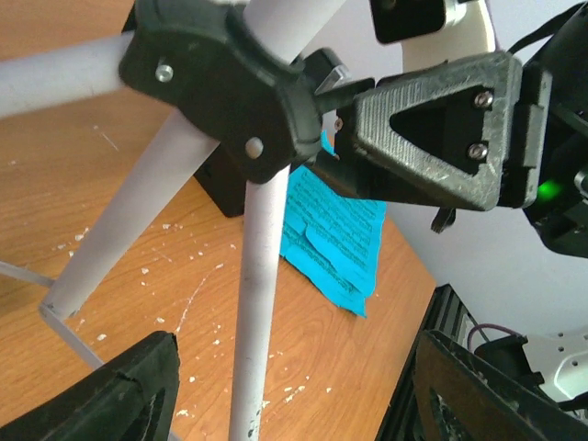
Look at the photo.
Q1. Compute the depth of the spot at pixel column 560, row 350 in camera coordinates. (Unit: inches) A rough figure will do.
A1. 16 in

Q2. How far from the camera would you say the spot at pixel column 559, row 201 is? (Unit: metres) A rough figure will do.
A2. 0.22 m

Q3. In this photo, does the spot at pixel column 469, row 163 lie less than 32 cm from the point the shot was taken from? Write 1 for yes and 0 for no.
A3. 1

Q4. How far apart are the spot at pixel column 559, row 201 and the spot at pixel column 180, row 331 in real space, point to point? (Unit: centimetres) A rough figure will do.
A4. 30 cm

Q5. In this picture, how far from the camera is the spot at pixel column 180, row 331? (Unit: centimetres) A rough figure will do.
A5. 31 cm

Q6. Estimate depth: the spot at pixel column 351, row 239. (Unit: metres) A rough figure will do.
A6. 0.59 m

